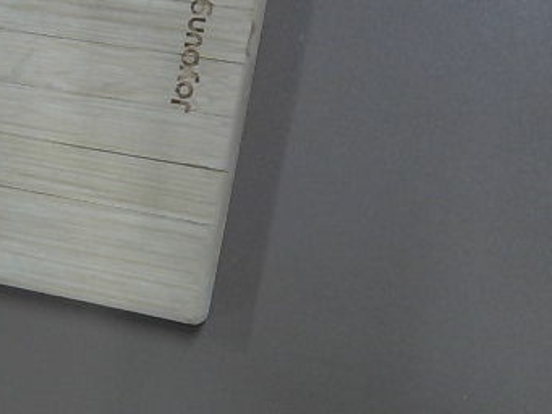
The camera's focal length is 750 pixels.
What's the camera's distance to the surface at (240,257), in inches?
12.4 in.
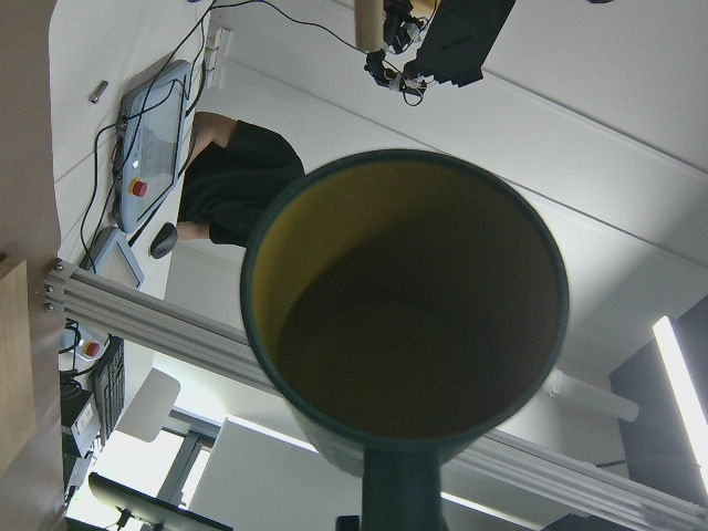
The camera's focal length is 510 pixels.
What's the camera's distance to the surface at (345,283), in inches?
6.9 in.
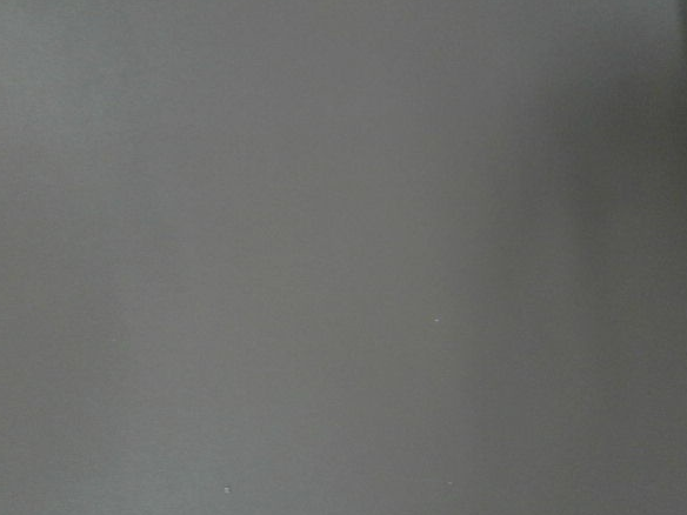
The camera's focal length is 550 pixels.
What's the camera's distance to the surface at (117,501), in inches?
12.9 in.
